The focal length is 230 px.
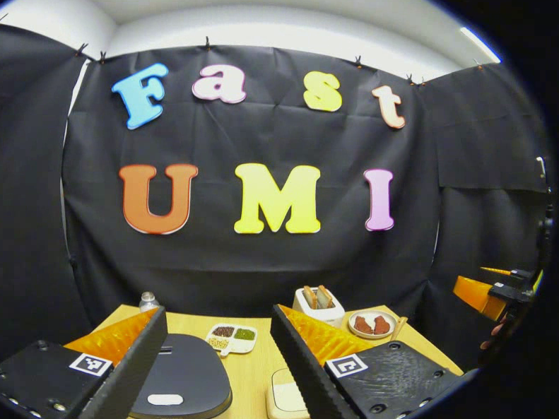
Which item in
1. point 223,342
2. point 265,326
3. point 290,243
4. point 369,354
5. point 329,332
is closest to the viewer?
point 369,354

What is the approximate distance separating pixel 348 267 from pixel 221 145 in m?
0.764

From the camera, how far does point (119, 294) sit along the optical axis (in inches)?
27.50

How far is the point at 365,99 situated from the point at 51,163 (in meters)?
1.367

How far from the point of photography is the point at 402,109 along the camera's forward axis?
92.2 centimetres

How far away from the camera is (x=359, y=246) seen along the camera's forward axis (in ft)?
2.977

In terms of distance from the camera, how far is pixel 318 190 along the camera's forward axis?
0.874 m

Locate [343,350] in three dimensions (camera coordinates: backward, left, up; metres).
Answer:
(-0.082, -0.034, -0.072)

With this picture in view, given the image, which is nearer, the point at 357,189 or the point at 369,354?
the point at 369,354

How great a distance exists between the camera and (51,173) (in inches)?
19.53

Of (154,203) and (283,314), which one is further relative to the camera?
(154,203)

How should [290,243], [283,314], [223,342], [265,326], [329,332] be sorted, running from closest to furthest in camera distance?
[329,332] → [283,314] → [223,342] → [265,326] → [290,243]

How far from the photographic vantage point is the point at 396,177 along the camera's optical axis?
3.016ft

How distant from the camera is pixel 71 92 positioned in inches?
19.90

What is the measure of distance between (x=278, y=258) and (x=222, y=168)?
0.437 m

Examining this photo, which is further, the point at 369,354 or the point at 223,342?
the point at 223,342

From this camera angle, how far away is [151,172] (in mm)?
725

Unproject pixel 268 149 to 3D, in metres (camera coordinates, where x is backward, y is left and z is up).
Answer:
(-0.836, 0.036, 0.260)

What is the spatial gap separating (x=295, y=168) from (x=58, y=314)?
46.61 inches

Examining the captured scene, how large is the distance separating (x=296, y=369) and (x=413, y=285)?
103.9 cm

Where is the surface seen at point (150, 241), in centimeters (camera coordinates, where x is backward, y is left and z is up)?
(-73.3, 47.3, -13.7)

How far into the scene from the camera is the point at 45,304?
0.410 metres

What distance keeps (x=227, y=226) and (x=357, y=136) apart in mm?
686
